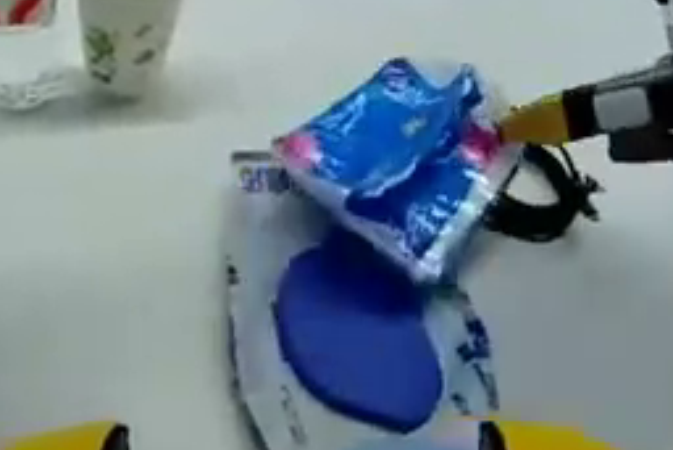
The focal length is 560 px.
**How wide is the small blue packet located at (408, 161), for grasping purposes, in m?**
0.100 m

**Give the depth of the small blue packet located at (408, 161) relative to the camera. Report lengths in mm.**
281 mm

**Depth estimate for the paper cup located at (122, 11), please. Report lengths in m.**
0.300 m

